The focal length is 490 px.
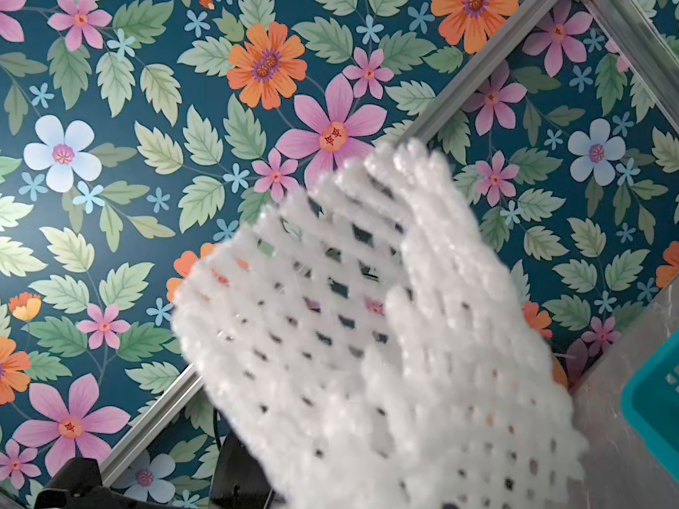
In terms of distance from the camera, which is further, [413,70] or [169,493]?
[169,493]

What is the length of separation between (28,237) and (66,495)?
41.7 cm

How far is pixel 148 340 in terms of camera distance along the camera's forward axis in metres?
0.70

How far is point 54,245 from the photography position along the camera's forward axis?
0.67 meters

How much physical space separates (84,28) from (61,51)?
39 mm

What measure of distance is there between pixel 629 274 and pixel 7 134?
0.86 m

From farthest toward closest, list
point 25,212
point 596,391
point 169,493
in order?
1. point 169,493
2. point 25,212
3. point 596,391

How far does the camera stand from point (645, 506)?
456mm

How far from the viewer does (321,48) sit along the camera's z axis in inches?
24.97

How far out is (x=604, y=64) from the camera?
2.122 feet

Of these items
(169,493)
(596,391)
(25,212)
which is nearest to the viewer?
(596,391)

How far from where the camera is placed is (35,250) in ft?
2.21

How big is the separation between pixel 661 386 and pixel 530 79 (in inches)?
16.23

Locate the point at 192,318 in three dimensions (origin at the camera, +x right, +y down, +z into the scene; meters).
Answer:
(-0.027, 0.011, 0.096)

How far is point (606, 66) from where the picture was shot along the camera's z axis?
2.124ft

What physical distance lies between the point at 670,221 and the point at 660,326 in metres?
0.18

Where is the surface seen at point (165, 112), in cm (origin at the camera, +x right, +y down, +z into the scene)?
(-21.4, -16.8, 64.5)

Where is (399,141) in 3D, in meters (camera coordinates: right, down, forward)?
(0.082, -0.137, 0.627)

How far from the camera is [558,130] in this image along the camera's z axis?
0.66m

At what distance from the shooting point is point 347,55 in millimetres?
636

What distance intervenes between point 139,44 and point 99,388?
0.43 m

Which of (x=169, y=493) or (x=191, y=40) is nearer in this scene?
(x=191, y=40)
